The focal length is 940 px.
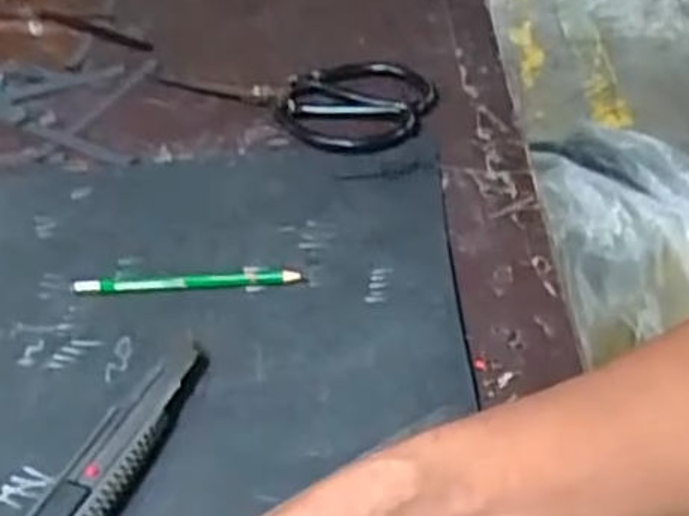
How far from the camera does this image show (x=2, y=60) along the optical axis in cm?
84.4

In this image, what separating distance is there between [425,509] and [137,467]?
0.588ft

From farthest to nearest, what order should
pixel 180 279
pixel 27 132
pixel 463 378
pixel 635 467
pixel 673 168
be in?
pixel 673 168 → pixel 27 132 → pixel 180 279 → pixel 463 378 → pixel 635 467

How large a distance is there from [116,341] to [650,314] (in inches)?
40.81

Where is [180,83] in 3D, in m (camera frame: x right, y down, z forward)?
(-0.126, -0.135, 0.763)

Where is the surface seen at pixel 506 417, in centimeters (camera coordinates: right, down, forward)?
(6.4, 6.3, 36.8)

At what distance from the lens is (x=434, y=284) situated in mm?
547

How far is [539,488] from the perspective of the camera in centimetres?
35.3

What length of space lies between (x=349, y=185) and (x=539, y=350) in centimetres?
19.6

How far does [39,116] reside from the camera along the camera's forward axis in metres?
0.764

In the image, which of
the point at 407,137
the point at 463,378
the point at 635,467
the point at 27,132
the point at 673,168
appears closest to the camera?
the point at 635,467

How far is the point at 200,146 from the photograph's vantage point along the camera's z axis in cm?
70.9

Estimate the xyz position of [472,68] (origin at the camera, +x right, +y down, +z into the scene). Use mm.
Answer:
(99, -146, 736)

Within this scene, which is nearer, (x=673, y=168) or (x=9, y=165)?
(x=9, y=165)

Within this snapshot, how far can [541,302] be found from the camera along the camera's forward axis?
0.535 m

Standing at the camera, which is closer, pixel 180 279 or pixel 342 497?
pixel 342 497

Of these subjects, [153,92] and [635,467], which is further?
[153,92]

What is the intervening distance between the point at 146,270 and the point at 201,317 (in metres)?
0.069

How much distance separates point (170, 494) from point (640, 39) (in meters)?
2.037

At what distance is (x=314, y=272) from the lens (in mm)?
576

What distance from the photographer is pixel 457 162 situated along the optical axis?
64.6 centimetres

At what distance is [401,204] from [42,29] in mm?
440

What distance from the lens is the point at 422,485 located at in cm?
35.3
